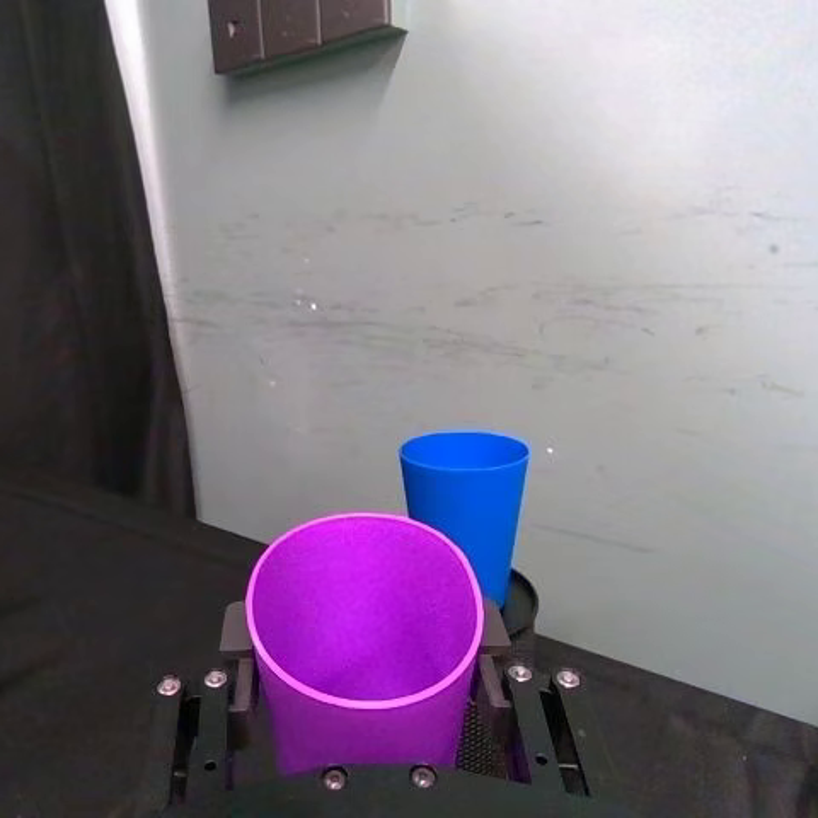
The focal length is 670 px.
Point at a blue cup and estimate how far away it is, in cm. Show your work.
Pixel: (466, 505)
Edge pixels: (406, 504), (518, 523)
Size in pixels = √((518 − 406)² + (523 − 504)²) = 114 px
True size ≈ 5.4 cm
Depth = focal length × true size ÷ size in pixels = 670 × 5.4 ÷ 114 = 31.7 cm
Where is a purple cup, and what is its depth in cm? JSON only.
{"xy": [363, 645], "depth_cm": 17.7}
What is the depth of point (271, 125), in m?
0.857
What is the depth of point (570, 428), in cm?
69.8
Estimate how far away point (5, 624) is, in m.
0.522
